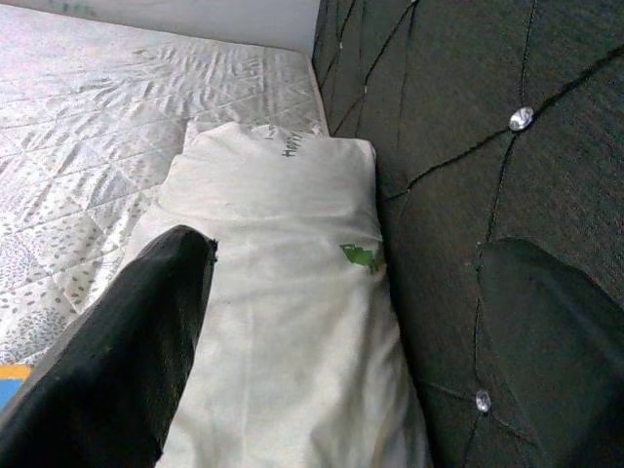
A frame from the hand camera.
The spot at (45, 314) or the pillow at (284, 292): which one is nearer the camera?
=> The pillow at (284, 292).
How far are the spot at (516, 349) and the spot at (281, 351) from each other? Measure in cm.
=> 23.0 cm.
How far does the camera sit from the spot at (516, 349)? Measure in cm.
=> 8.6 cm.
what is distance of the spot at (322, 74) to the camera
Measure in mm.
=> 1022 mm.
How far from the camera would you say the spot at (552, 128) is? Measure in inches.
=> 9.7 in.
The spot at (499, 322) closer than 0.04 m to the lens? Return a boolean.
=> False
